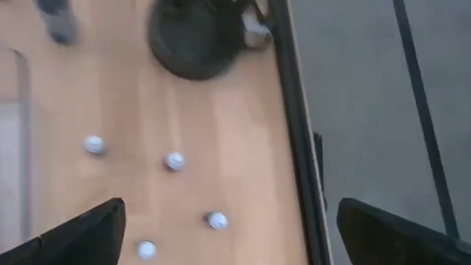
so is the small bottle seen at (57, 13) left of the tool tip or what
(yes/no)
Yes
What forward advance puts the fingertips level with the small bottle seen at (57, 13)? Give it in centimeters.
25.4
